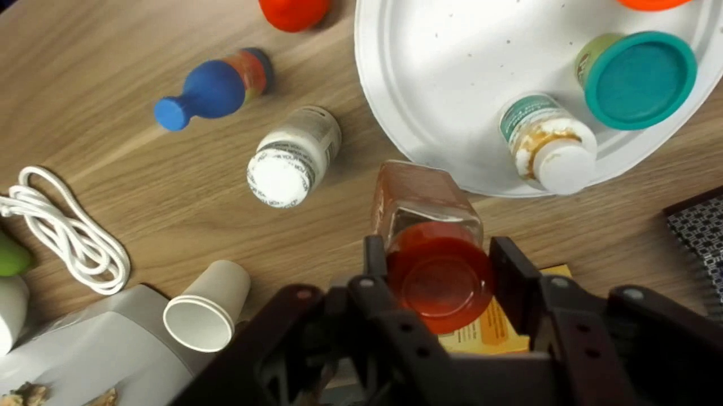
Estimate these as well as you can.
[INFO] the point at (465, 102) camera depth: 11.5 in
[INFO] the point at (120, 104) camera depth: 13.3 in
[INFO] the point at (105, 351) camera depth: 14.9 in
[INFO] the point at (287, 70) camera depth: 11.9 in
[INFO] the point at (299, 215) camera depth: 14.3 in
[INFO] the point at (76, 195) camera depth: 15.4 in
